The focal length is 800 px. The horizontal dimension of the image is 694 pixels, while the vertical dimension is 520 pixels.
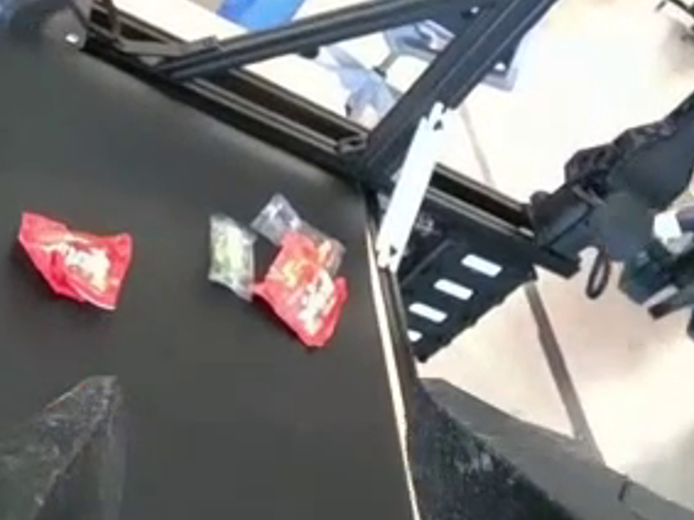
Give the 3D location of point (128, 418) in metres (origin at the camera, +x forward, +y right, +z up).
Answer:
(0.451, -0.128, -0.093)

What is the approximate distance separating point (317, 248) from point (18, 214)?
0.24 m

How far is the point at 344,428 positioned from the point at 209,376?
0.11m

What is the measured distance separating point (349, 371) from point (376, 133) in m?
0.26

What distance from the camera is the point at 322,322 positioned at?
602 mm

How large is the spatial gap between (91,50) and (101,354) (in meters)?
0.30

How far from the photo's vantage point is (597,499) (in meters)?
0.08

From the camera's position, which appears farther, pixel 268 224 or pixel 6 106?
pixel 268 224

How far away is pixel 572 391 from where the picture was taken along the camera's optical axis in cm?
254.8

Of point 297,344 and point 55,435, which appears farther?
point 297,344

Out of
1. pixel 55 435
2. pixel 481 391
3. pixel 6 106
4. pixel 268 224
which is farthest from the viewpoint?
pixel 481 391

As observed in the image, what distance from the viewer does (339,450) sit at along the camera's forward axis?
1.785 feet

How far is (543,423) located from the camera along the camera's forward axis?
92.20 inches

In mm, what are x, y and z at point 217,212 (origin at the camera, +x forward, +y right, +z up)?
(623, -104, 38)

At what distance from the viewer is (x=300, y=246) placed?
632mm

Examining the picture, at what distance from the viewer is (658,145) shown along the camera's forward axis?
0.82 metres

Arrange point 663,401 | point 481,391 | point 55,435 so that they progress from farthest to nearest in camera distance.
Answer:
point 663,401 → point 481,391 → point 55,435

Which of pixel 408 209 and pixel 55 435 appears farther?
pixel 408 209

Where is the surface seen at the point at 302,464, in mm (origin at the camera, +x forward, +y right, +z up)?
(514, -30, -132)

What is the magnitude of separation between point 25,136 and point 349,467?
1.066 ft

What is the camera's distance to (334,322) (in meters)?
0.62

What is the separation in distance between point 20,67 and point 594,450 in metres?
2.16

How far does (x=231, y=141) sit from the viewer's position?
698mm
